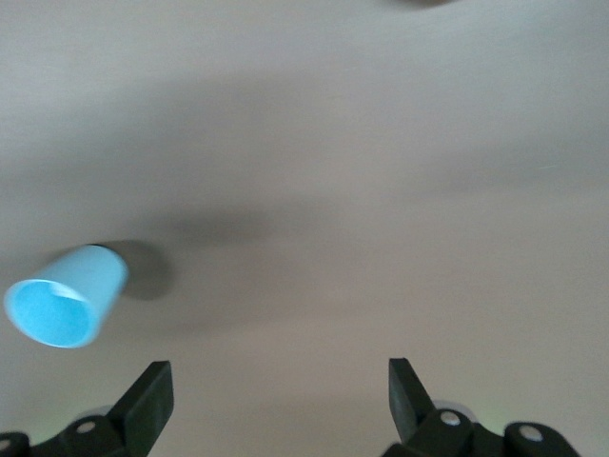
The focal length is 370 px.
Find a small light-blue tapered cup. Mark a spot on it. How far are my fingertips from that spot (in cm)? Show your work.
Where the fingertips would meet: pixel (282, 364), depth ≈ 16.4 cm
Small light-blue tapered cup: pixel (60, 307), depth ≈ 34.9 cm
Ahead = object depth − fingertip depth = 34.9 − 16.4 = 18.5 cm
Right of the fingertips ≈ -22.5 cm
Down from the fingertips ≈ 1.4 cm
Distance = √(ahead² + right² + down²) = √(18.5² + (-22.5)² + 1.4²) = 29.2 cm
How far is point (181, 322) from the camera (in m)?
0.429
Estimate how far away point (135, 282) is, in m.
0.404
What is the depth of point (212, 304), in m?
0.417
